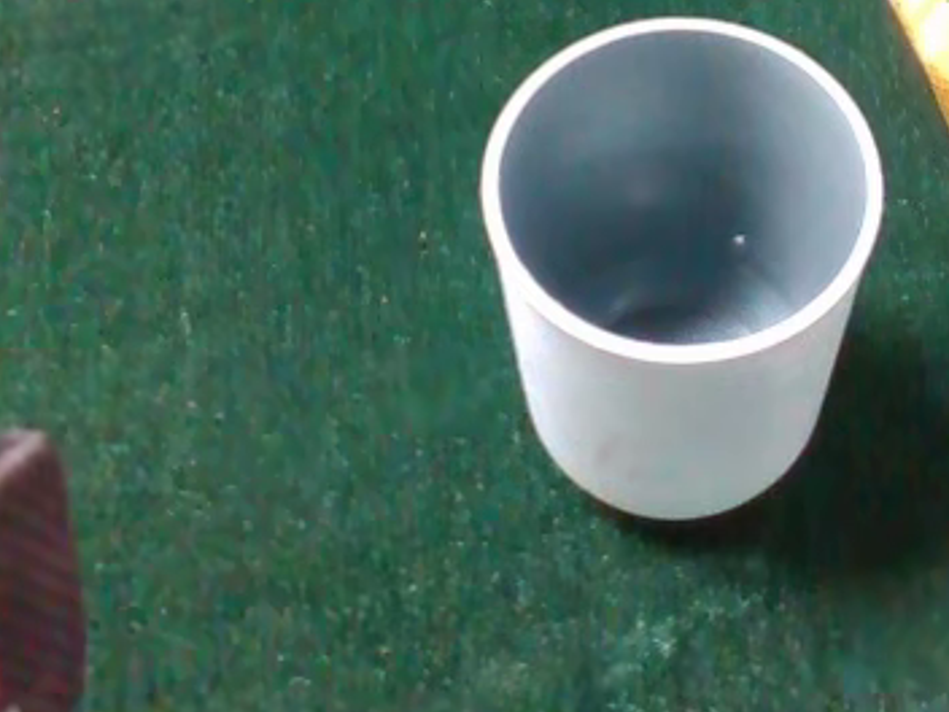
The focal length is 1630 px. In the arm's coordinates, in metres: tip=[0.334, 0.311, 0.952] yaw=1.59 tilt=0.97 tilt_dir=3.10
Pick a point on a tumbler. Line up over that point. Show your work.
Tumbler: pixel (680, 265)
Spot straight below the gripper: below the image
Gap right in the image: about 0.013 m
Gap up in the image: about 0.139 m
Image right, in the arm's axes = (cos(yaw), sin(yaw)) = (cos(1.59), sin(1.59)) = (-0.019, 1.000)
Image up, in the arm's axes = (-sin(yaw), cos(yaw)) = (-1.000, -0.019)
Move = gap right * image right + gap up * image up = 0.013 * (-0.019, 1.000) + 0.139 * (-1.000, -0.019) = (-0.139, 0.010) m
Target = tip + move = (0.334, 0.311) + (-0.139, 0.010) = (0.195, 0.321) m
Length of the move = sqrt((-0.139)^2 + 0.010^2) = 0.139 m
Lined up to begin with (within 0.02 m)? 0.139 >= 0.02, so no
